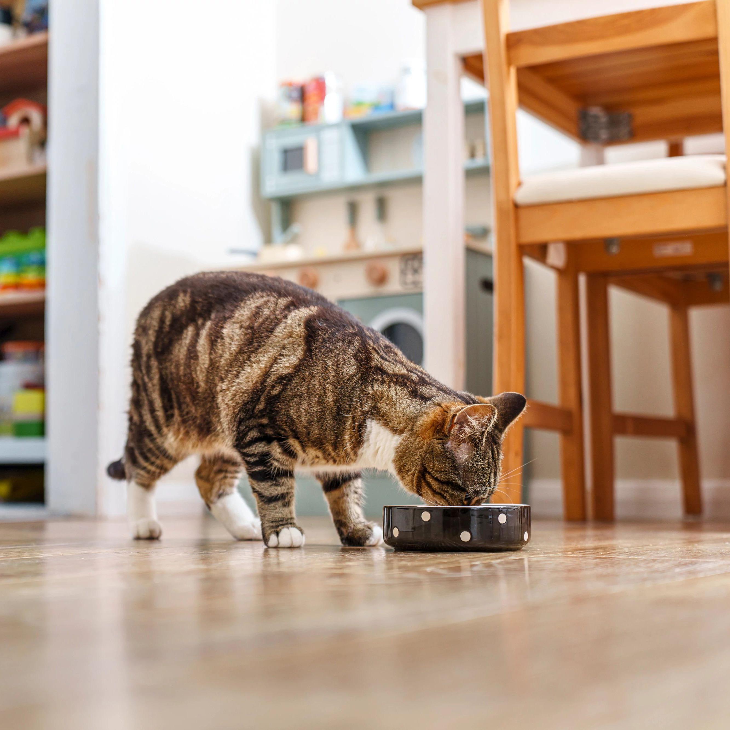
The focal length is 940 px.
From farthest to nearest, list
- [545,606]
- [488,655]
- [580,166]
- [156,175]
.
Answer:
[156,175]
[580,166]
[545,606]
[488,655]

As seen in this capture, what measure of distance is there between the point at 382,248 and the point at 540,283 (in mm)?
744

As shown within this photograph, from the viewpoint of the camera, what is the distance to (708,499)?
3053 mm

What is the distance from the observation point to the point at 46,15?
355 cm

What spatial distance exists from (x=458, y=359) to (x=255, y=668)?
1854 millimetres

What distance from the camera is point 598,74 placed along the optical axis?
2.47m

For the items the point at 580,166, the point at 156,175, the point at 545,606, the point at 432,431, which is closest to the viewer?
the point at 545,606

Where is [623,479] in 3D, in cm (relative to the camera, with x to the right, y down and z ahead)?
(89, 40, 323)

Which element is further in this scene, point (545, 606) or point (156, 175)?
point (156, 175)

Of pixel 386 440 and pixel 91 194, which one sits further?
pixel 91 194

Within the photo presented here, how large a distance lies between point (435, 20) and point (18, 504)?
235cm

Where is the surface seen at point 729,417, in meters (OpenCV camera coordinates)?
(1.20, 0.17, 3.07)

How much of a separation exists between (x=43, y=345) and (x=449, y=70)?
7.15 ft

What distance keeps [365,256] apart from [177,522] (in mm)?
1195

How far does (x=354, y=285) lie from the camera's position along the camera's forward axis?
3.31 metres

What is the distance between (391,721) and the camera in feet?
1.25

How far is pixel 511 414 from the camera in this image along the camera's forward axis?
142cm

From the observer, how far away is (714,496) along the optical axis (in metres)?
3.05

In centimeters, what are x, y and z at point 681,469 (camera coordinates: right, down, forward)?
(98, 32, 289)

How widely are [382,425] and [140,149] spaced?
239cm

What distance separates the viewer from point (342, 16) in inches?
166

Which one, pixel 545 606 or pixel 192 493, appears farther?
pixel 192 493

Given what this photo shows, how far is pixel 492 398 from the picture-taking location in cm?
147
